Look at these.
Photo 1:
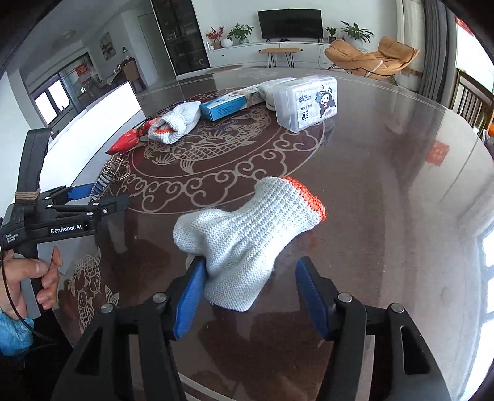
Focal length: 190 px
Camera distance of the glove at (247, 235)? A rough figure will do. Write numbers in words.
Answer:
eleven centimetres
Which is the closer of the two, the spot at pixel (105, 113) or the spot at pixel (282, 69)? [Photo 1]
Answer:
the spot at pixel (105, 113)
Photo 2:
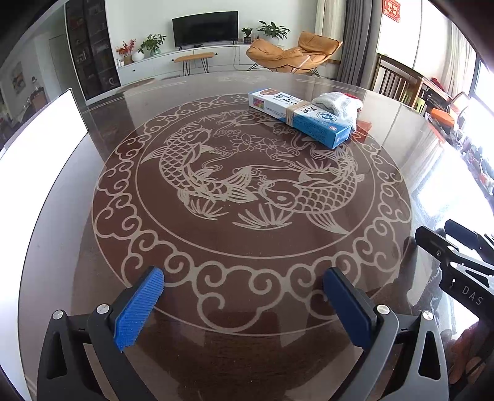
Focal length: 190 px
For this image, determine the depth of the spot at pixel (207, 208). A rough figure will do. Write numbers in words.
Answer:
fifteen centimetres
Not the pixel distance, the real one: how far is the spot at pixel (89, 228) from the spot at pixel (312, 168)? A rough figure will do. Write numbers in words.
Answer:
twenty-two centimetres
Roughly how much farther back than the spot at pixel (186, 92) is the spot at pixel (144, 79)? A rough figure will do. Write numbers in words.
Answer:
one hundred seventy-one centimetres
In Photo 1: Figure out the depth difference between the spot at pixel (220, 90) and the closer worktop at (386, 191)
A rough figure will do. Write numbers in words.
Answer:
twenty-one centimetres
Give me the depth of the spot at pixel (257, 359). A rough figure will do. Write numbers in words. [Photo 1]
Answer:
nine centimetres
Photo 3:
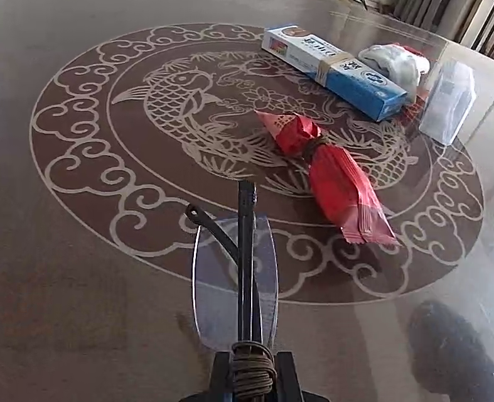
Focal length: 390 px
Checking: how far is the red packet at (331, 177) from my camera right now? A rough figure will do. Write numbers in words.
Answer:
twenty-one centimetres
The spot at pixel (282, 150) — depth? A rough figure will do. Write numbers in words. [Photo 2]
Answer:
nineteen centimetres
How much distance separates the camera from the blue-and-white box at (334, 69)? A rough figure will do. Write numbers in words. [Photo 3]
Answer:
thirty-one centimetres
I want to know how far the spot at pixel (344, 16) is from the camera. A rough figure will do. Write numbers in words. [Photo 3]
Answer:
fifty-three centimetres
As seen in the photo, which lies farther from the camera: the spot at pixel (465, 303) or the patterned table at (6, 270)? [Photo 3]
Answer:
the spot at pixel (465, 303)
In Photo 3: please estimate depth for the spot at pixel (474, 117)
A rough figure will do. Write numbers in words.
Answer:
forty centimetres
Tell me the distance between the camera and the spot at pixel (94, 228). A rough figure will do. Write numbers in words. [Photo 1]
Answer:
thirteen centimetres
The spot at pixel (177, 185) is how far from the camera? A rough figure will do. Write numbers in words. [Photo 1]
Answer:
twenty centimetres
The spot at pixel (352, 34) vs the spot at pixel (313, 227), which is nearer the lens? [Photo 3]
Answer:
the spot at pixel (313, 227)
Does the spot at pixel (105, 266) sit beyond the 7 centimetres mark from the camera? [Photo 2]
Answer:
yes
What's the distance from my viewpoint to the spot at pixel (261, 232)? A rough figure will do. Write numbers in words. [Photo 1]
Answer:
eleven centimetres
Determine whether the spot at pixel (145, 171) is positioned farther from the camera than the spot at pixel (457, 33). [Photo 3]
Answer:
no
